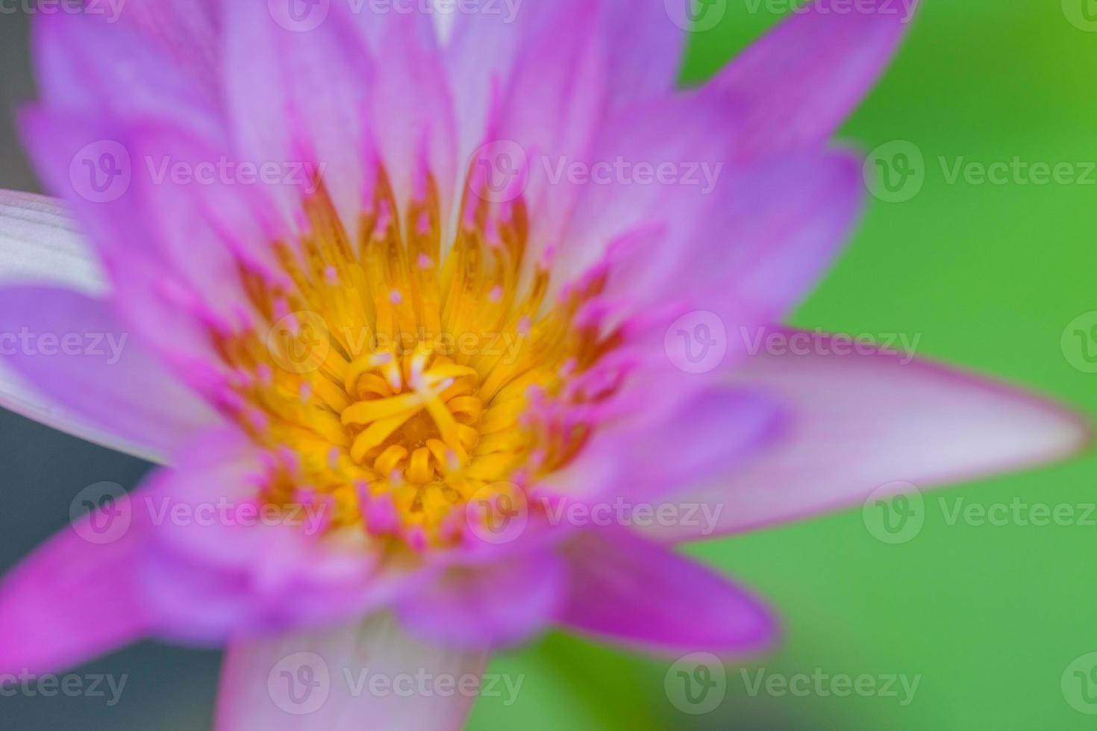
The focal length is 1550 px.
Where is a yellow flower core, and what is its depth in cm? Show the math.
Position in the image: (408, 365)
Opposite edges: (247, 427), (602, 283)
Span in the image = √((602 - 247)² + (427 - 283)²) = 383 px
Actual span ≈ 3.0 cm
Depth = focal length · actual span / span in the image = 1550 · 3.0 / 383 = 12.1 cm
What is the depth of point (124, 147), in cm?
10.0
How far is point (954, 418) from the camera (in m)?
0.106
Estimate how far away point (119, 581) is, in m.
0.100
